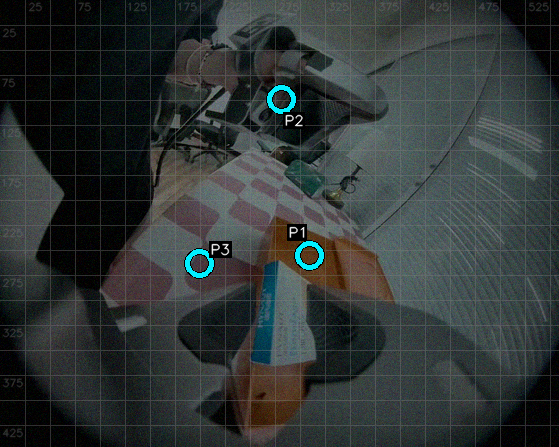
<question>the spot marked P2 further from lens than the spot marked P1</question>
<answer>no</answer>
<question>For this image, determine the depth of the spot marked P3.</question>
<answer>0.147 meters</answer>
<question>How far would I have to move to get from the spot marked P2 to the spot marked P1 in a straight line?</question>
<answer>0.252 meters</answer>
